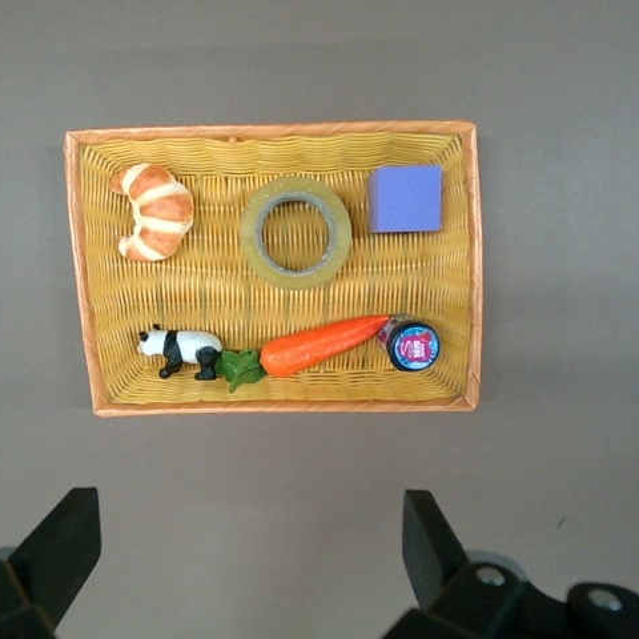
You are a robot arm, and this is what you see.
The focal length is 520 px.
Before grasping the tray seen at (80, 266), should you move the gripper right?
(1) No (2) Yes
(1)
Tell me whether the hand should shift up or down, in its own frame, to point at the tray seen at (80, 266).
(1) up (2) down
(1)
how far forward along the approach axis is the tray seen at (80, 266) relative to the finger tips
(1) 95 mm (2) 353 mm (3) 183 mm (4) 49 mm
(2)
